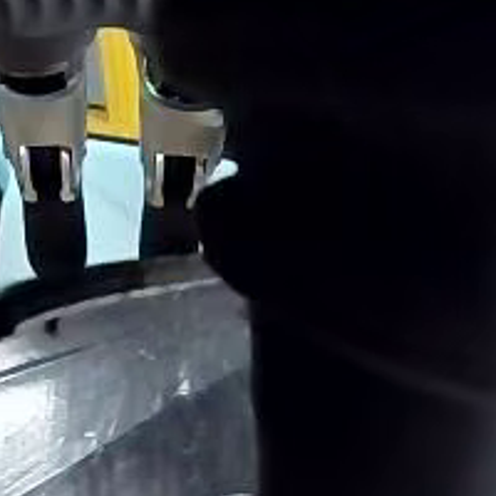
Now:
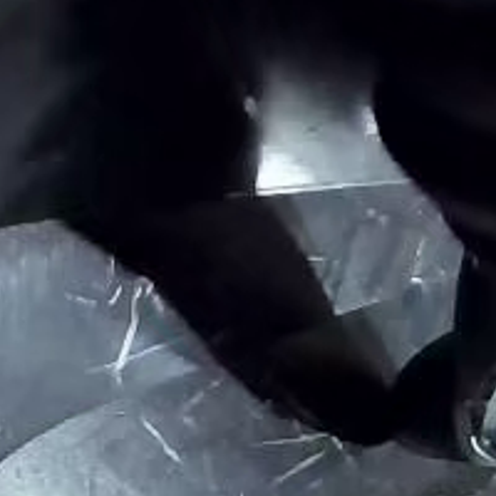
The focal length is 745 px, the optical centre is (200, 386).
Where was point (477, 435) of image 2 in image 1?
on the gripper
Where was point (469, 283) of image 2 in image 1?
on the gripper
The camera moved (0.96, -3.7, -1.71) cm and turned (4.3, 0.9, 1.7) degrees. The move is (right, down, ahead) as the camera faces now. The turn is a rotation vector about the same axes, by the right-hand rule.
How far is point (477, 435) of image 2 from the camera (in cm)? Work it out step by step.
Same point in image 1: it moves with the camera, so can't triangulate
Estimated depth ≈ 8.2 cm
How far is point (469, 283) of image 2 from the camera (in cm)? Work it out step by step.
Same point in image 1: it moves with the camera, so can't triangulate
Estimated depth ≈ 6.9 cm
